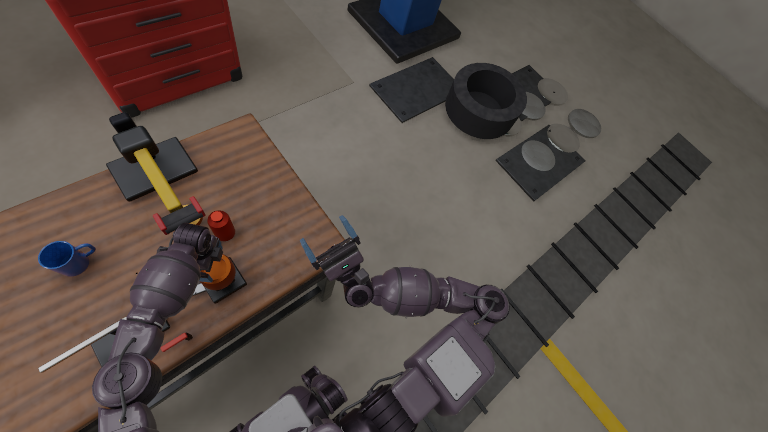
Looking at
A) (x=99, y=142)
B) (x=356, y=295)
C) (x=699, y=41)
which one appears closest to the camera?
(x=356, y=295)

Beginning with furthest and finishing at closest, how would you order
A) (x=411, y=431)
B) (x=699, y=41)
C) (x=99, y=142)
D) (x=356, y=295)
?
(x=699, y=41) > (x=99, y=142) > (x=356, y=295) > (x=411, y=431)

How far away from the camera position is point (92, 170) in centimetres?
212.5

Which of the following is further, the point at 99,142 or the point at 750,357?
the point at 750,357

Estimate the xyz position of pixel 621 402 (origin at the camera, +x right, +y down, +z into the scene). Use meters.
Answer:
(1.471, 1.155, 2.179)

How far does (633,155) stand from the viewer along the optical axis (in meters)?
3.17

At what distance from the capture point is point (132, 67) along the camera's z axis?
2055 millimetres

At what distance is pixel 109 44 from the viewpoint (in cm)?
189.3

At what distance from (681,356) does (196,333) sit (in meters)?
2.98

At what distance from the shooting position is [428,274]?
88.9 centimetres

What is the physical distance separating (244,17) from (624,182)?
347.4 cm

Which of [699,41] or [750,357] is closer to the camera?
[750,357]

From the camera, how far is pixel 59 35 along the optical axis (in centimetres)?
248.3

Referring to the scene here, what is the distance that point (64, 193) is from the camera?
4.105 ft

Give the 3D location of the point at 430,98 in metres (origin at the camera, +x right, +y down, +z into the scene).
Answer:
(0.387, -0.977, 2.925)

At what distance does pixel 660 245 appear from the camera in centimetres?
278.2

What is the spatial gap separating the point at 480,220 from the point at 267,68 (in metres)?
2.00

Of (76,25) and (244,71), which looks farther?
(244,71)

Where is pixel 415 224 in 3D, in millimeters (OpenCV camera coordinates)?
(217, 58, 2419)

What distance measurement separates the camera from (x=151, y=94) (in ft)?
7.47

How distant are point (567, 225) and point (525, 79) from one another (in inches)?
57.96

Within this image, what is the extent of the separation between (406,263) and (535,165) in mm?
1401

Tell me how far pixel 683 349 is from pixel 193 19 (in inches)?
150.00
